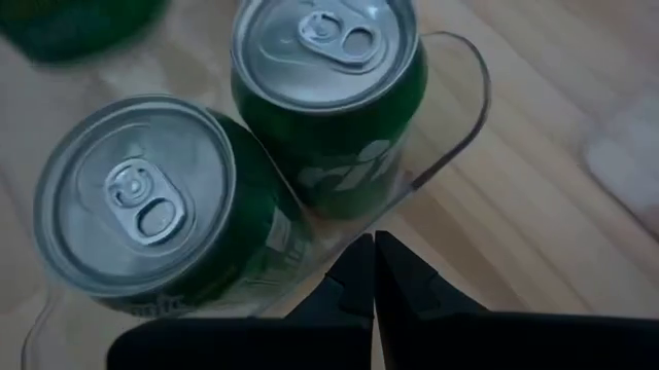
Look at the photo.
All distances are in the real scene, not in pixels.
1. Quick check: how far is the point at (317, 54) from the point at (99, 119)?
70 millimetres.
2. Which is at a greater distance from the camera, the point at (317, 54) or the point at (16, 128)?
The point at (16, 128).
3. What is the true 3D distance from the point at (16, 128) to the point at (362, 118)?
283 millimetres.
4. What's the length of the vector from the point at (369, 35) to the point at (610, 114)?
203 millimetres.
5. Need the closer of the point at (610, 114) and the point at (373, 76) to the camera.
The point at (373, 76).
